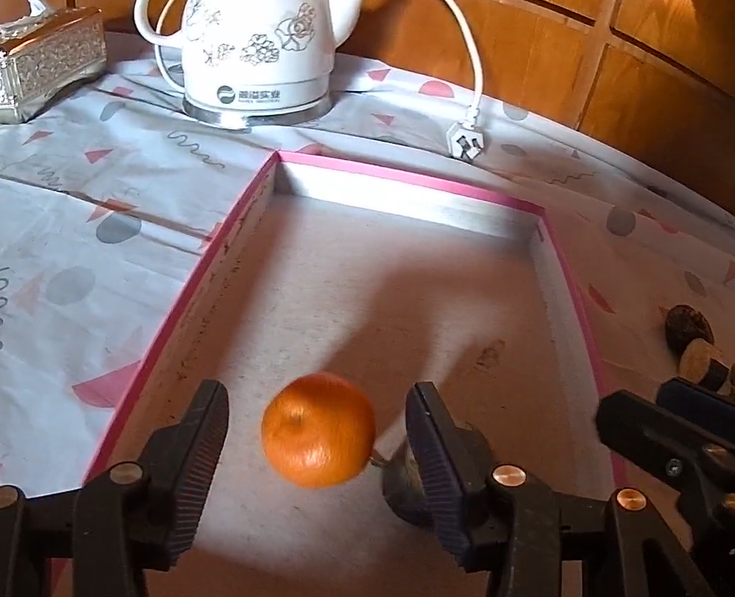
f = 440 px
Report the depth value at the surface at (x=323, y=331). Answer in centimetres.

Maybe 20.7 centimetres.

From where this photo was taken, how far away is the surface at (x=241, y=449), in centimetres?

It's about 15.7 centimetres away.

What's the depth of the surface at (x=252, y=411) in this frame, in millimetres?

It's about 170 millimetres away.

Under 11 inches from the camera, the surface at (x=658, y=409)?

yes

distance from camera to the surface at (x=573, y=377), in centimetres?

I'd say 20.1 centimetres.

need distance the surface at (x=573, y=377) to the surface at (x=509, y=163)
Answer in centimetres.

It comes to 26.0 centimetres.

